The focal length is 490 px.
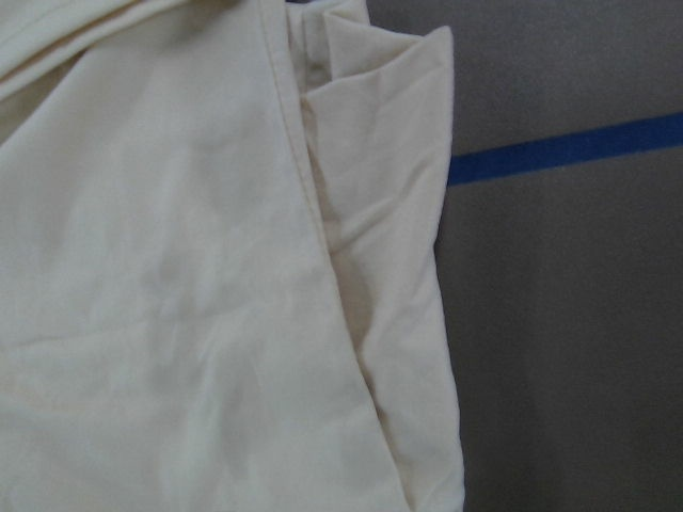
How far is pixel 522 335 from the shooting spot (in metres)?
0.163

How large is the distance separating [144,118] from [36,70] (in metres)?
0.061

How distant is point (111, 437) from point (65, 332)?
47 mm

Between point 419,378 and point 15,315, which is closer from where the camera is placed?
point 419,378

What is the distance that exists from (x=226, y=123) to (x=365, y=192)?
64 millimetres

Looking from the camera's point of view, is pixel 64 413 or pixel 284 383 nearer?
pixel 284 383

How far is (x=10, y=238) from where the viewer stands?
214 millimetres

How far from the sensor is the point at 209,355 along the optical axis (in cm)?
18.3

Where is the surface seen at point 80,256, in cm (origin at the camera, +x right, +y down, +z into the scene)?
(-10.8, 0.1, 20.2)

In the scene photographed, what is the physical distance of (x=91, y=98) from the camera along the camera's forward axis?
20.5 centimetres

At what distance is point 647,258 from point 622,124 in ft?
0.141

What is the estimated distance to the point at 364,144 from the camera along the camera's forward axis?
169mm

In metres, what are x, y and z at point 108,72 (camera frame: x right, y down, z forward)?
(-0.096, -0.075, 0.202)

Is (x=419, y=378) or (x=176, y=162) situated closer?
(x=419, y=378)

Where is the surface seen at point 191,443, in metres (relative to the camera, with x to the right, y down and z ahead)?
(-0.058, 0.072, 0.189)

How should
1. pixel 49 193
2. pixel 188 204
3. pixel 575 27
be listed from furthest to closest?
1. pixel 49 193
2. pixel 188 204
3. pixel 575 27

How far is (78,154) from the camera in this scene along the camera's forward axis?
20.6 centimetres

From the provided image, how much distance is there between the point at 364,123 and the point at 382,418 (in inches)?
4.05

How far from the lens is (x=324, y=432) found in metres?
0.176

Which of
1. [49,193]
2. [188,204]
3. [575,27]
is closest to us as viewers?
[575,27]

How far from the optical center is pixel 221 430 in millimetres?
184

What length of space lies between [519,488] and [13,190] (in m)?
0.233

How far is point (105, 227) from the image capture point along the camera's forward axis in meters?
0.200
